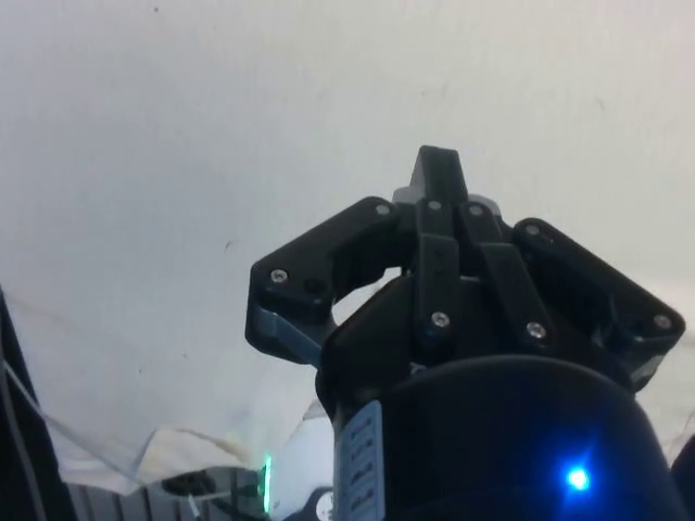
Check: pixel (281, 389) nearer than 200 centimeters to camera? Reply YES or NO. YES
Which sits closer to the camera, pixel (59, 22) or pixel (150, 426), in this frame? Tell me briefly. Should be pixel (59, 22).
Which is closest to the camera between pixel (553, 116) and pixel (639, 259)? Answer in a sentence. The closer one is pixel (553, 116).
